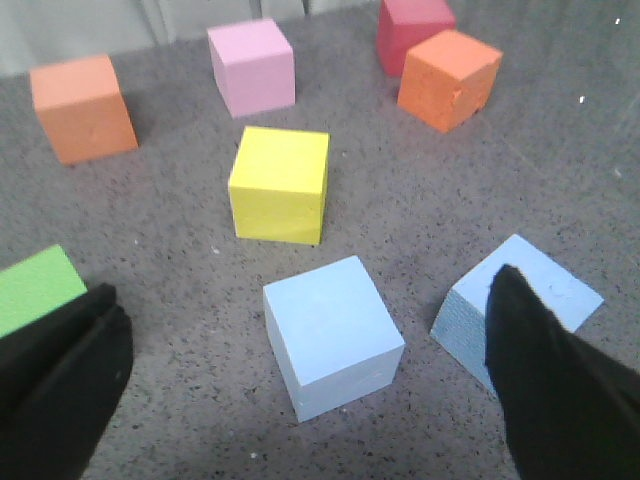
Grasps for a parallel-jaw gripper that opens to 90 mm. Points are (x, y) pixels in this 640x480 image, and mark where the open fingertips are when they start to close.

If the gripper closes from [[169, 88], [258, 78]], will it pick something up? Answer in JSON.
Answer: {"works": false, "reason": "finger_hits_object"}

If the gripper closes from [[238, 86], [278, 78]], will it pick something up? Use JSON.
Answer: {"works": false, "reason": "too_narrow"}

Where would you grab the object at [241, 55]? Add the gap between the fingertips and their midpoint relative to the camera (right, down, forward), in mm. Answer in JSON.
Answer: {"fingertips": [[209, 58], [300, 79]], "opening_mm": 90, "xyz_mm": [-61, -138, 455]}

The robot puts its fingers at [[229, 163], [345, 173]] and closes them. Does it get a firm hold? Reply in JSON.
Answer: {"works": true}

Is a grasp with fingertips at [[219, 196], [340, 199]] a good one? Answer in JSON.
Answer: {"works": true}

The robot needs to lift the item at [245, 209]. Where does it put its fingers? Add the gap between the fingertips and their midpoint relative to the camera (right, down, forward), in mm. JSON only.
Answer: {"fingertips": [[226, 183], [339, 193]], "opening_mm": 83, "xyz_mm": [-28, -22, 358]}

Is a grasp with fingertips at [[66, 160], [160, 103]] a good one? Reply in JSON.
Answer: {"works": false, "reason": "slips"}

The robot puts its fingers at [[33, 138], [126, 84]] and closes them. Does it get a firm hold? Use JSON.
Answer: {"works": true}

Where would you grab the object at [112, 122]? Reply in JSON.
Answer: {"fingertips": [[31, 123], [139, 100]]}

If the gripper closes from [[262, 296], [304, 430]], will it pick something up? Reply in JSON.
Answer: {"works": true}

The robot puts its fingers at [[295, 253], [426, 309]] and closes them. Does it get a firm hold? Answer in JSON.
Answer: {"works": false, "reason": "slips"}

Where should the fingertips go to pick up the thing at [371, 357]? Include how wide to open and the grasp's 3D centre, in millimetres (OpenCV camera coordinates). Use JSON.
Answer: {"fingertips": [[259, 311], [405, 365]], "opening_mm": 90, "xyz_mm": [6, 69, 284]}

